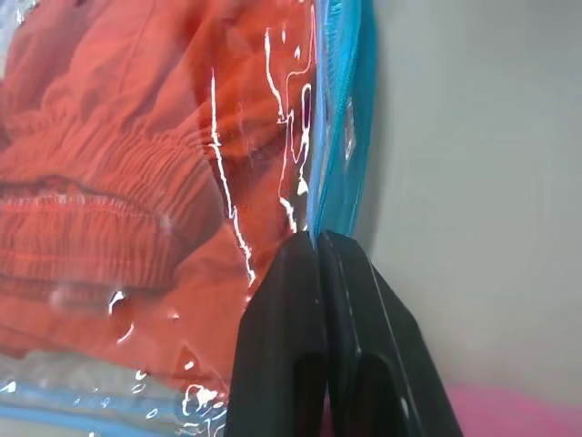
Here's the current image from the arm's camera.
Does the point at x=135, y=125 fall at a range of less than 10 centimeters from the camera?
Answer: No
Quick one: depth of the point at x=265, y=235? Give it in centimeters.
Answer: I'd estimate 11.5 centimeters.
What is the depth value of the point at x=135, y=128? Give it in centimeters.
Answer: 14.9 centimeters, roughly.
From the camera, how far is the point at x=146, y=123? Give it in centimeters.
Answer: That's 14.7 centimeters.
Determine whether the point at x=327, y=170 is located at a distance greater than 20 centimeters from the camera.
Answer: No
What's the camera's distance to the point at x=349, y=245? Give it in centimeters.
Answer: The point at x=349, y=245 sits about 8.2 centimeters away.
